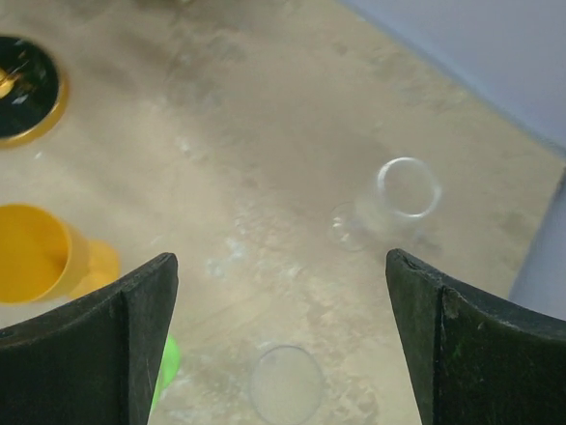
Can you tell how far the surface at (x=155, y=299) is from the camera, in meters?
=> 0.12 m
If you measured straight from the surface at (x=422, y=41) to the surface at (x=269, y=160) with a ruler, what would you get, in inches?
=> 13 in
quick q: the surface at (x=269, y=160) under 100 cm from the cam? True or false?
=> true
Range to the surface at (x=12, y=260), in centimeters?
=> 34 cm
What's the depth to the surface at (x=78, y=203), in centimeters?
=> 48 cm
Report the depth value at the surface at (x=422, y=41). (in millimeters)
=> 605 mm
